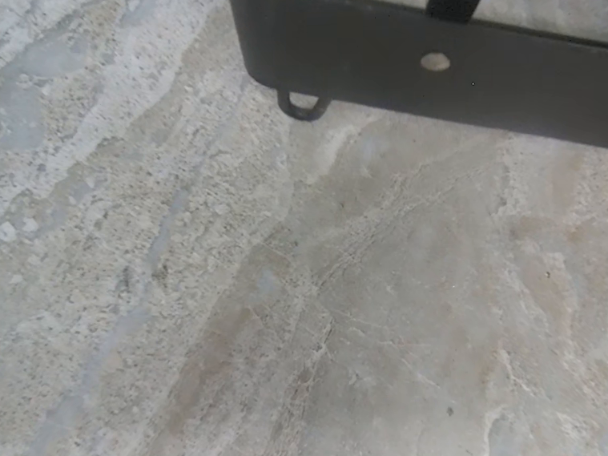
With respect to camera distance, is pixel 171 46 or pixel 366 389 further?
pixel 171 46

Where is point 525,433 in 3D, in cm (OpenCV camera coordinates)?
(8.1, 7.0, 18.2)

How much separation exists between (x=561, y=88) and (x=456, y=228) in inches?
2.48

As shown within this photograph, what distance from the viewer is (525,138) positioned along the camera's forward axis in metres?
0.204

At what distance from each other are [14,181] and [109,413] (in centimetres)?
8.0

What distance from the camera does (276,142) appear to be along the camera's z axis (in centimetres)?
20.3

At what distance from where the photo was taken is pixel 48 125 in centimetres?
20.3

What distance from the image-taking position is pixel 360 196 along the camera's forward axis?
199 mm

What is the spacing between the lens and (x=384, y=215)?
7.78 inches

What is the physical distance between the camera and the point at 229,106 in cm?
20.5

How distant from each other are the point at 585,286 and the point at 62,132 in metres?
0.196

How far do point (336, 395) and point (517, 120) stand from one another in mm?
106

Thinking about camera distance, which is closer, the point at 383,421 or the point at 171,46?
the point at 383,421

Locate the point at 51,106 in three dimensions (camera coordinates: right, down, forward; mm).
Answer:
(-85, -38, 205)

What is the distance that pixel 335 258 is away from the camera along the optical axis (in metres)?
0.194

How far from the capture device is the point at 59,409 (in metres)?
0.185

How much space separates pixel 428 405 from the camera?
0.603 feet

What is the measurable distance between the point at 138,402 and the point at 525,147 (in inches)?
6.49

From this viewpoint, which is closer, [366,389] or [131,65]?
[366,389]

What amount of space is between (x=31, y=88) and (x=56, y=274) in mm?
62

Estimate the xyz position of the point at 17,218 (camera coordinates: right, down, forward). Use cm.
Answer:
(-9.4, -0.2, 19.7)
